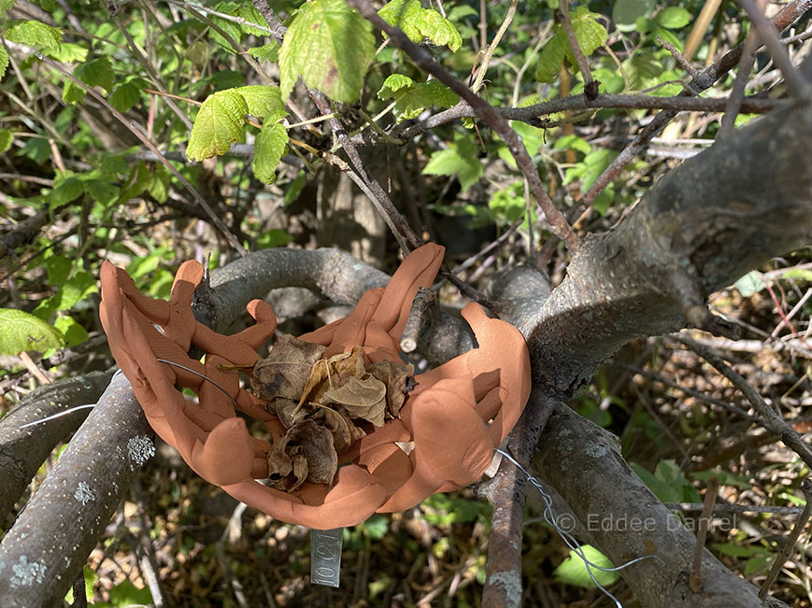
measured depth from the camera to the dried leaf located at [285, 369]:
0.52 metres.
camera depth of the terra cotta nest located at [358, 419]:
0.50 metres.
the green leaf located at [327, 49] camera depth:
0.43 metres.
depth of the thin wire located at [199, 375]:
0.50 metres.
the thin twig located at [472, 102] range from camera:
0.41 metres.
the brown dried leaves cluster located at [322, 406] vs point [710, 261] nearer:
Point [710, 261].
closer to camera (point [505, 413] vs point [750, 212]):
Point [750, 212].
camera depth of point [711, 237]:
0.34 metres.
